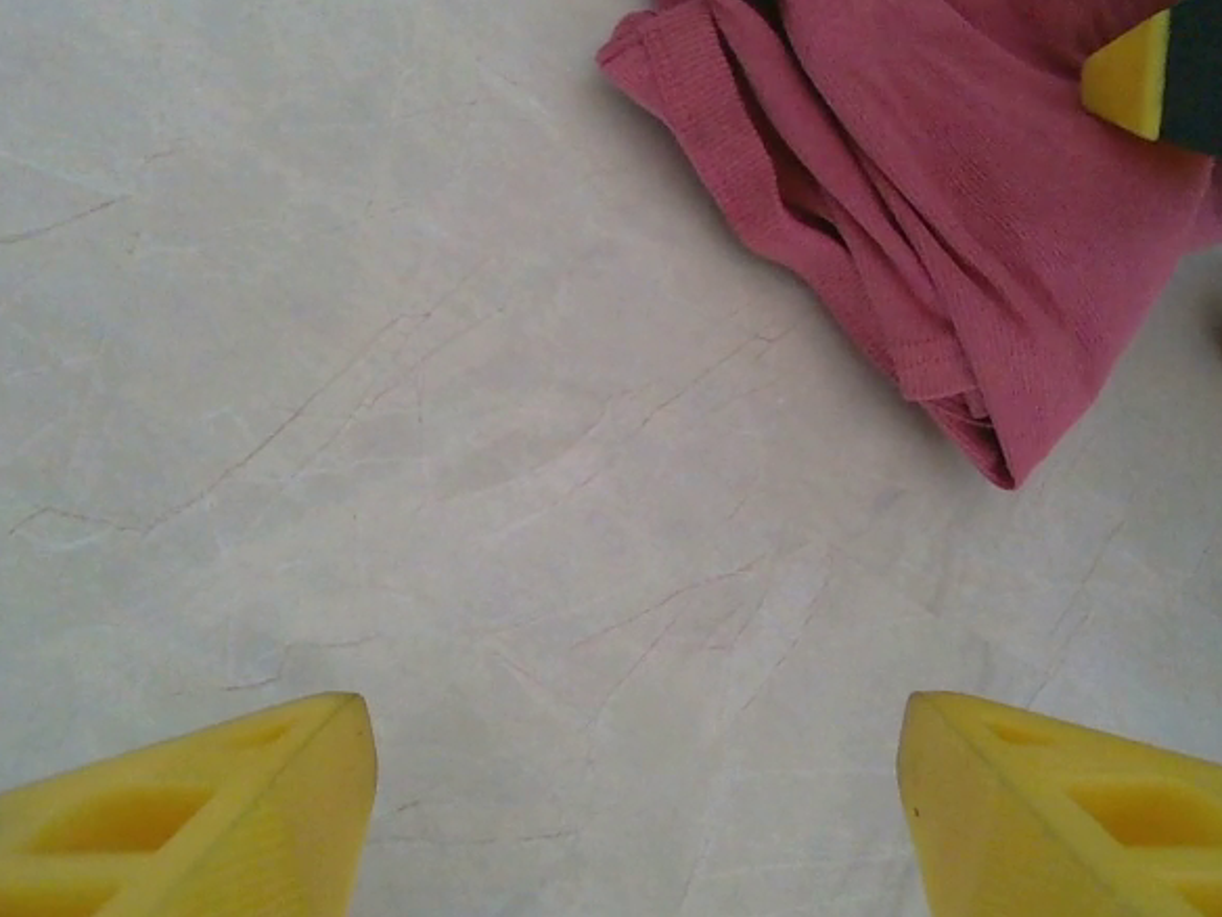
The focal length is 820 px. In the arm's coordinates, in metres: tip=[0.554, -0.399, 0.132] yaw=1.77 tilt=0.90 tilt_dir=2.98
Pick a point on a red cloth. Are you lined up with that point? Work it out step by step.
Red cloth: pixel (863, 82)
Spot straight below the gripper: (450, 741)
Gap right in the picture ≈ 0.087 m
Gap up in the picture ≈ 0.162 m
Picture right, in the arm's axes = (cos(yaw), sin(yaw)) = (cos(1.77), sin(1.77)) = (-0.198, 0.980)
Picture up, in the arm's axes = (-sin(yaw), cos(yaw)) = (-0.980, -0.198)
Move = gap right × picture right + gap up × picture up = 0.087 × (-0.198, 0.980) + 0.162 × (-0.980, -0.198) = (-0.176, 0.053) m
New position = tip + move = (0.554, -0.399) + (-0.176, 0.053) = (0.378, -0.346) m
Distance to move = √((-0.176)² + 0.053²) = 0.184 m
Lined up (within 0.02 m)? 0.184 ≥ 0.02, so no
